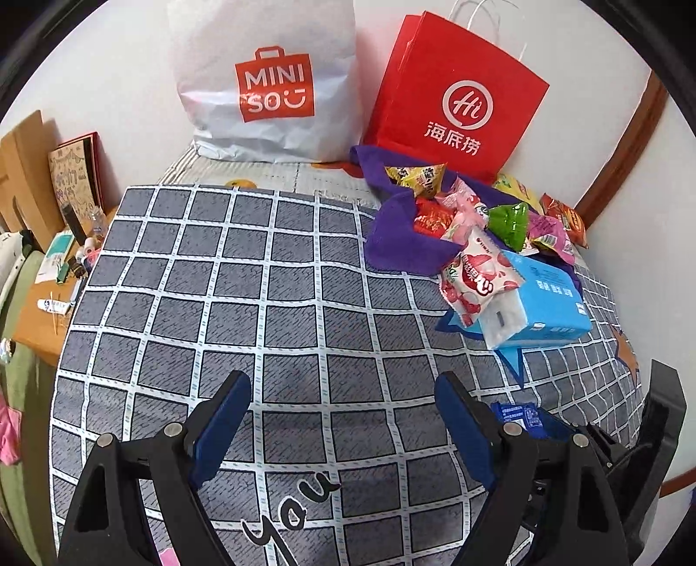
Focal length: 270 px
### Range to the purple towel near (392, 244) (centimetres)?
23.0

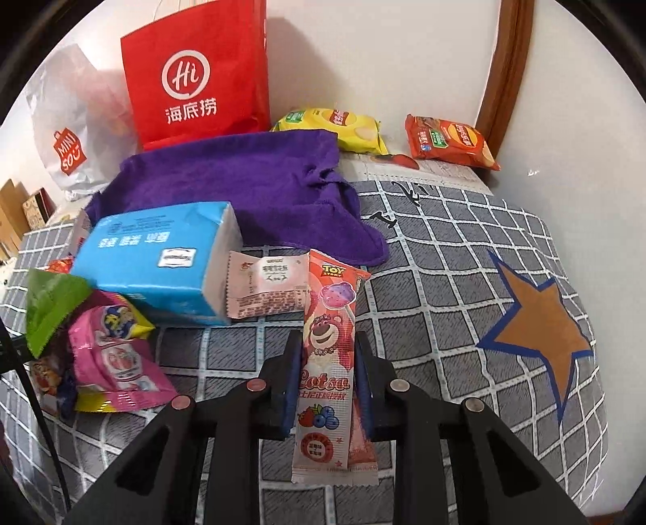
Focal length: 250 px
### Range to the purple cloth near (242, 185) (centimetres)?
28.1

